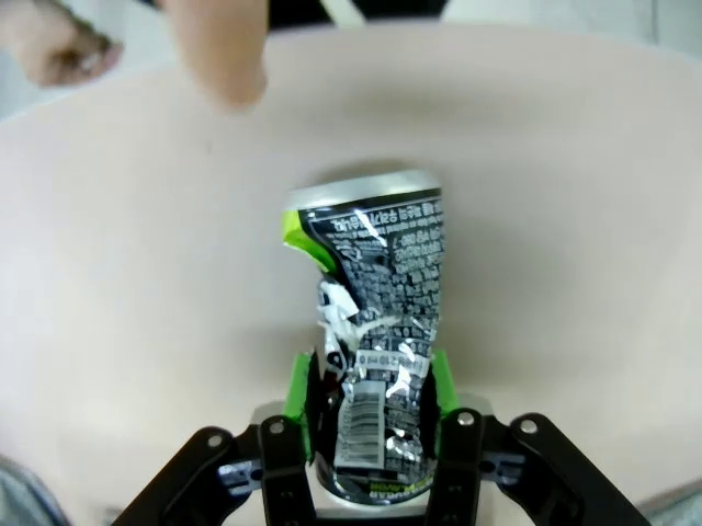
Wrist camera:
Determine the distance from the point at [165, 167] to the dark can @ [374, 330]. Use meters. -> Approximately 0.121 m.
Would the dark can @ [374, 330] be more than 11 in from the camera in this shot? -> no
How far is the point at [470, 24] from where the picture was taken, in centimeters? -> 13.7 cm.
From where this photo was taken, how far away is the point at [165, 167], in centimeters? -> I'd say 16.4 cm.
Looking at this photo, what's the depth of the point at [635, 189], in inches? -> 5.7 in or so.
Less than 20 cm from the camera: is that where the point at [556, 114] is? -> yes
